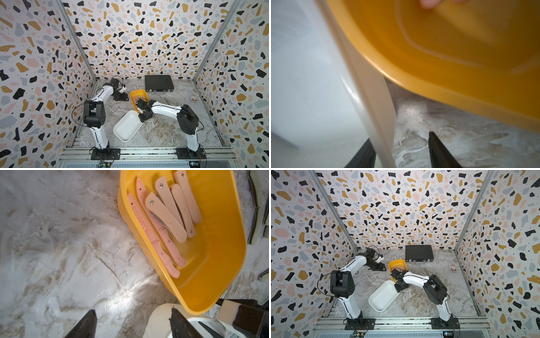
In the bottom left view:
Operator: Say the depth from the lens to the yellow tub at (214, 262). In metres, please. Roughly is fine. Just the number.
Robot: 0.23
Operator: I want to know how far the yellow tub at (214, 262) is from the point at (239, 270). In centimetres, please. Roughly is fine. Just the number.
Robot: 4
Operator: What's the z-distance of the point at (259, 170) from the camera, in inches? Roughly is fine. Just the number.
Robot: 11
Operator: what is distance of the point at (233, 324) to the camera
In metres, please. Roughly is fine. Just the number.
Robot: 0.14
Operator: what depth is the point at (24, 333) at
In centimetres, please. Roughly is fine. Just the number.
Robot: 15
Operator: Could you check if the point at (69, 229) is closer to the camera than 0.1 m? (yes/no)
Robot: No
